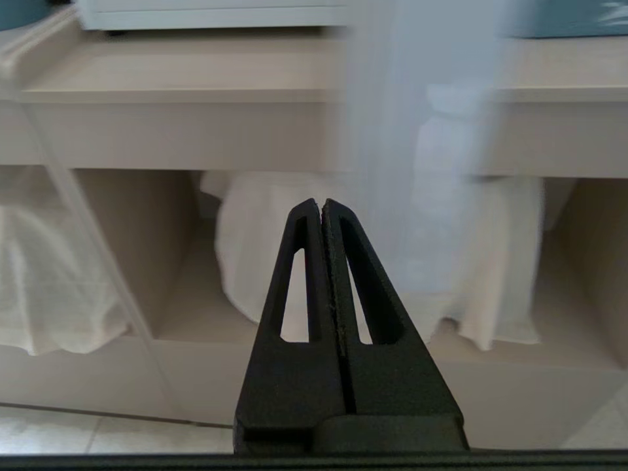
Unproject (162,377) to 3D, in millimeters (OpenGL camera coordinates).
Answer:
(-325, -304, -889)

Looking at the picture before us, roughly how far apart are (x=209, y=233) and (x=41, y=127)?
514 millimetres

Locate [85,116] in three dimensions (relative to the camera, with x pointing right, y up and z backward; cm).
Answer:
(-25.6, 13.3, -45.8)

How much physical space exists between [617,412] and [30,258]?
1377mm

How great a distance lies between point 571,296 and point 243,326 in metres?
0.63

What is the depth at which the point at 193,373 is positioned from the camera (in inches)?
34.02

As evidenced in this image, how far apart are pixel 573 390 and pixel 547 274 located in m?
0.22

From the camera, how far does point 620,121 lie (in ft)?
1.39

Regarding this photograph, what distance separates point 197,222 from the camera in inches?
39.06

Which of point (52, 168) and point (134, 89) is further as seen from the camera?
point (52, 168)

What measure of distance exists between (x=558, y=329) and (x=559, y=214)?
0.28m

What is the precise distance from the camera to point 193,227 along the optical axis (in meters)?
0.98

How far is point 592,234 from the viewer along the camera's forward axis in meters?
0.84

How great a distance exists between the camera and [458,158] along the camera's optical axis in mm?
467

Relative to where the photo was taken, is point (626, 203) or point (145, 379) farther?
point (145, 379)

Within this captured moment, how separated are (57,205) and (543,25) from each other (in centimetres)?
78.8

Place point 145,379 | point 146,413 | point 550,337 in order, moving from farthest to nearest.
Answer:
1. point 146,413
2. point 145,379
3. point 550,337

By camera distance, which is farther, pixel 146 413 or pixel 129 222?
pixel 146 413

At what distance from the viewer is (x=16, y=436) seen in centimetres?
104.3

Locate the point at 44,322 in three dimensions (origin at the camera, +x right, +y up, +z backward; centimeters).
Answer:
(-52.3, -17.0, -78.9)

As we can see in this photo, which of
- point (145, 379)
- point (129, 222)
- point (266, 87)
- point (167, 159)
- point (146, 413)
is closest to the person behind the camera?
point (266, 87)

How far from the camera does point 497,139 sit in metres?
0.45

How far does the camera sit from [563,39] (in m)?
0.49
